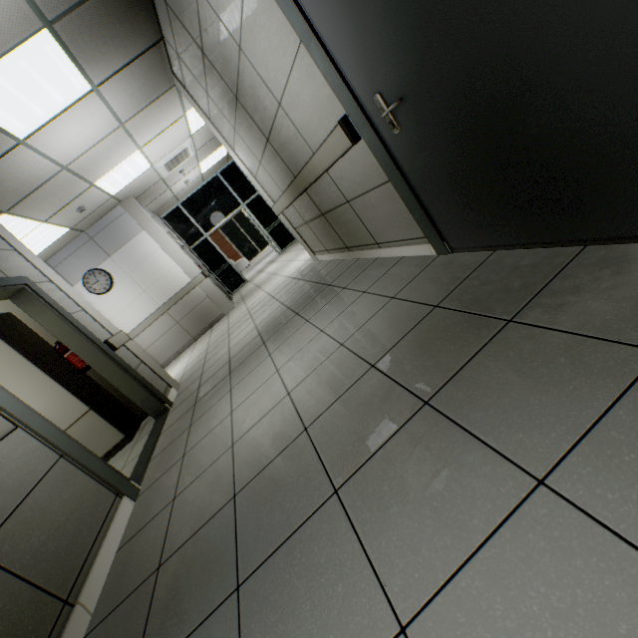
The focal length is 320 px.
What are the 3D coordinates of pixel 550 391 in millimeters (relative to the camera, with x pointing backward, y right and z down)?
(-997, 724, 226)

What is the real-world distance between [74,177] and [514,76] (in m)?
5.90

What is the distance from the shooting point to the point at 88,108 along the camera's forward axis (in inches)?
150

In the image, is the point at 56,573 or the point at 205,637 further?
the point at 56,573

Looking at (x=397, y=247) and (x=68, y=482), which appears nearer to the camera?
(x=68, y=482)

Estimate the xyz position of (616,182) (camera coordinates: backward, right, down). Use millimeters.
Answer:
(-1132, 1056, -483)

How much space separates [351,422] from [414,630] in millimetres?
801

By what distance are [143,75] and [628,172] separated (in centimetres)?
508

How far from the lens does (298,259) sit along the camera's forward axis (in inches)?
281

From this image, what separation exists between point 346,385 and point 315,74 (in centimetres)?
196

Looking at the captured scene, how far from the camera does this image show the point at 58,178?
4582 millimetres

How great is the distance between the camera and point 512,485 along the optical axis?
0.86 metres

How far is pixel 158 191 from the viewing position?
314 inches

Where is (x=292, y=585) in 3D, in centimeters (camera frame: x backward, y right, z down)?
(-106, -9, 88)

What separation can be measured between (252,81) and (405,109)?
71.6 inches

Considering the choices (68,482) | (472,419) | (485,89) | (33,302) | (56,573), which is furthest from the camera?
(33,302)

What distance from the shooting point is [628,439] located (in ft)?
2.55

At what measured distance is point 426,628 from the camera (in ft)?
2.46

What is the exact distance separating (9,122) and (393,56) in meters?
3.93

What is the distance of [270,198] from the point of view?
5035 millimetres

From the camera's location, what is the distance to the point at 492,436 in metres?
1.01

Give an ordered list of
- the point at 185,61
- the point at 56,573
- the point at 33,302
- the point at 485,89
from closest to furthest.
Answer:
the point at 485,89
the point at 56,573
the point at 33,302
the point at 185,61

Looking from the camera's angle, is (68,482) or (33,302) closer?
(68,482)
